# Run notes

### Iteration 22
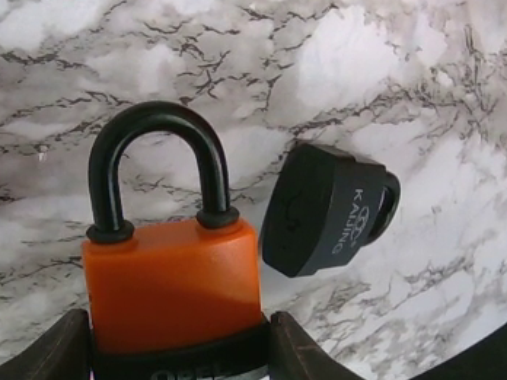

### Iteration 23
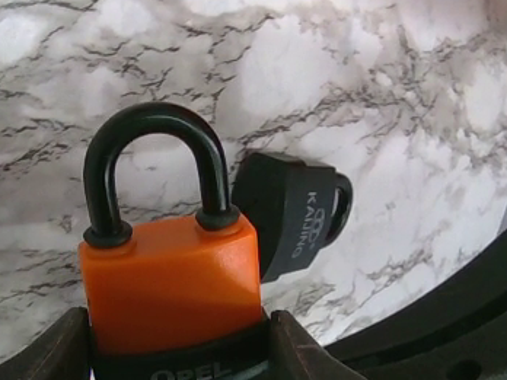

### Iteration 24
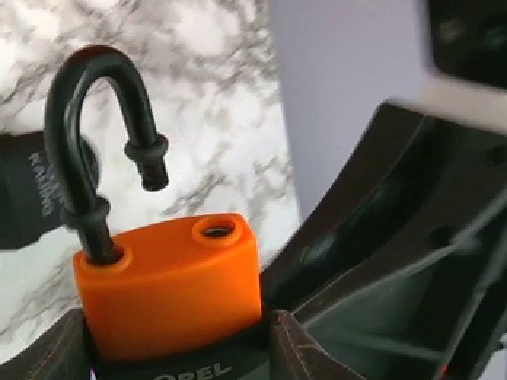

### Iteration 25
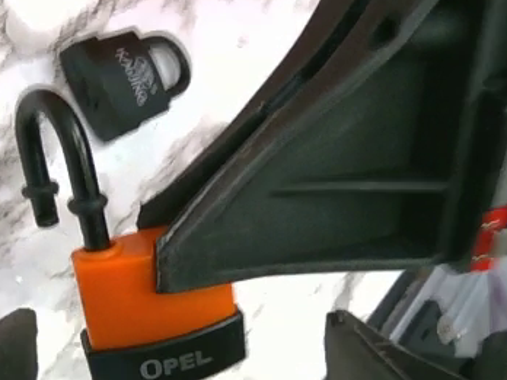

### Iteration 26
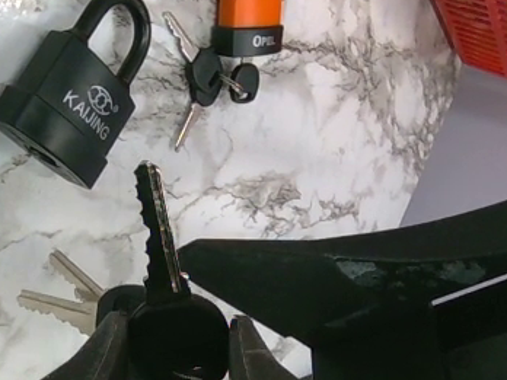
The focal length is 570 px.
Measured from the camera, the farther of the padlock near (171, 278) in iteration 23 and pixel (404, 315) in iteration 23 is pixel (404, 315) in iteration 23.
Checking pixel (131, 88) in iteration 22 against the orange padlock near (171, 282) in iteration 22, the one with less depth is the orange padlock near (171, 282) in iteration 22.
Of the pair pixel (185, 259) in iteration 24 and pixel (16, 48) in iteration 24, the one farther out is pixel (16, 48) in iteration 24.
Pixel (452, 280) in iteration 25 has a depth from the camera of 62.1 cm.
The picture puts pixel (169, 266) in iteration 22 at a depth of 12.8 cm.
